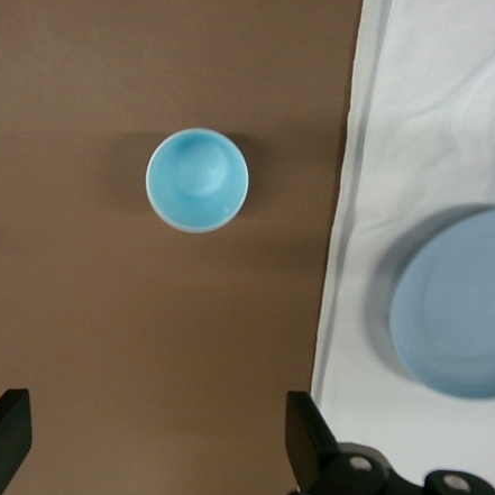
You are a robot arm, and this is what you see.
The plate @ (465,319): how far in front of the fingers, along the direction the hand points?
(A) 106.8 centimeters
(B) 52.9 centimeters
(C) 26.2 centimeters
C
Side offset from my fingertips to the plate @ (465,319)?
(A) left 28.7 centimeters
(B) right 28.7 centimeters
B
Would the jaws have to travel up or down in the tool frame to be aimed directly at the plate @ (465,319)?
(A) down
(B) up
A
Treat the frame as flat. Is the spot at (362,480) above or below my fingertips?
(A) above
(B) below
B
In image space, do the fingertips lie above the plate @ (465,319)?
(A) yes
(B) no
B
